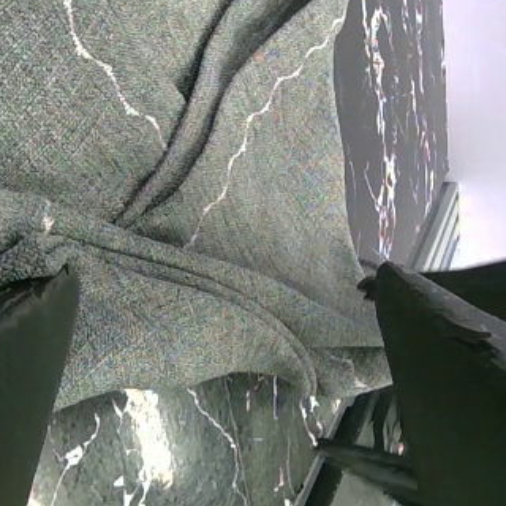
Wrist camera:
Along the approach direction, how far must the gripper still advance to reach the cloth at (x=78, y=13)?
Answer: ~2 in
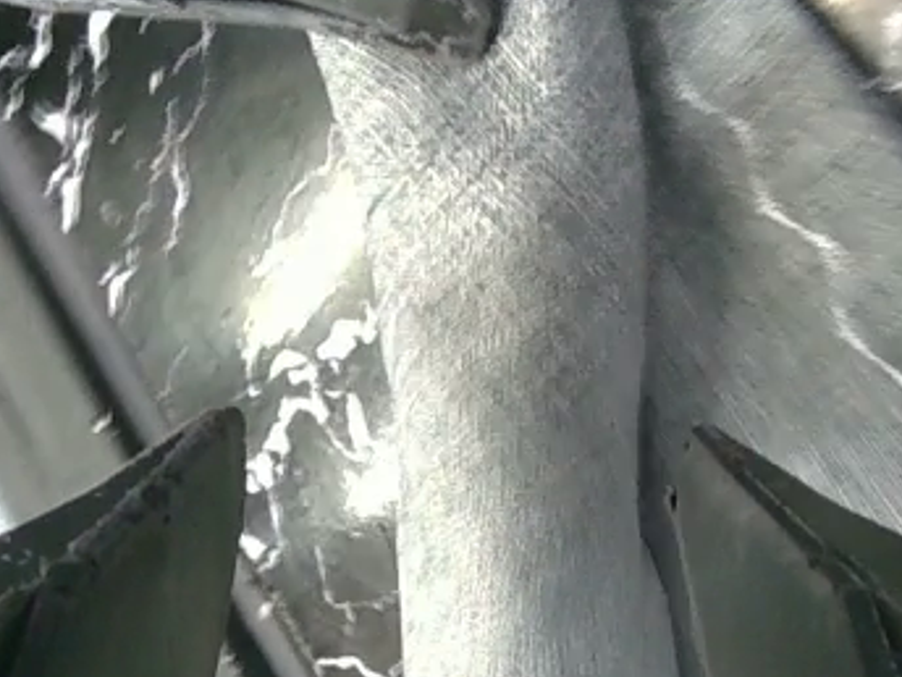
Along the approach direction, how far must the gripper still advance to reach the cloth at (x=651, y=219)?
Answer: ~2 in
